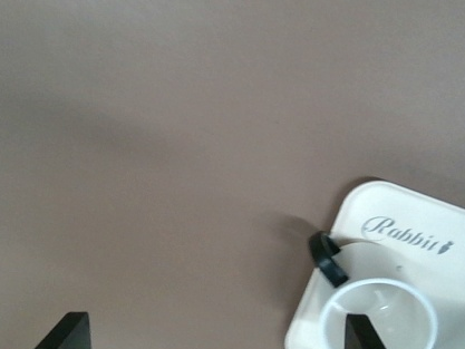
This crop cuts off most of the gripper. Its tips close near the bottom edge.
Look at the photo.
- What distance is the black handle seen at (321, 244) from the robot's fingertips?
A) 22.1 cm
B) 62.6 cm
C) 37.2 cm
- A
